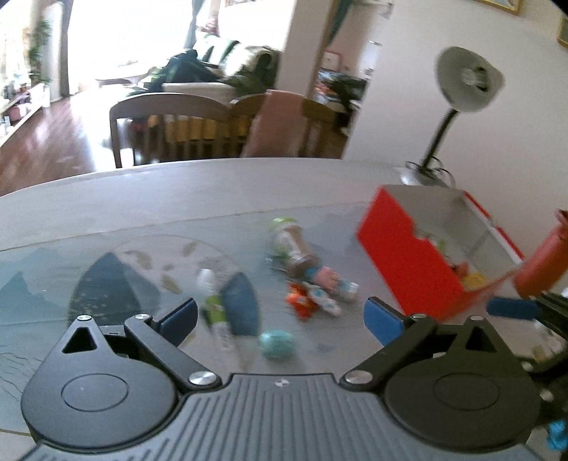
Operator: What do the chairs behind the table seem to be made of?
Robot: Wood.
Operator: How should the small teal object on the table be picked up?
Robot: Gently, with a grip around its sides.
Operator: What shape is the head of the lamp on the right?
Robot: The lamp's head is round.
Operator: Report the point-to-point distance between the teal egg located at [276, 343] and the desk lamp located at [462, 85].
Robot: About 58.0 centimeters
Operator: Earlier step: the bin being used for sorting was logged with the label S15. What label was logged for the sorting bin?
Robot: The sorting bin was logged with the label S15.
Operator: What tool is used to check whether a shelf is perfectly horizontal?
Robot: A spirit level.
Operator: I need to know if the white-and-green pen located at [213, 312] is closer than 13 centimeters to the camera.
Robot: No
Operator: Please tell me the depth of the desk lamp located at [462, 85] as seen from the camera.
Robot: About 39.0 centimeters
